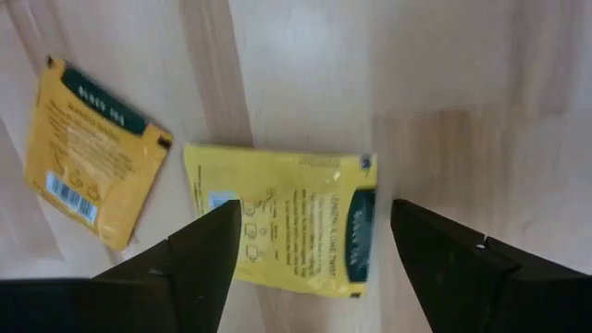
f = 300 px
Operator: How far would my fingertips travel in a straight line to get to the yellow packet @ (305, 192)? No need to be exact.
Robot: 1cm.
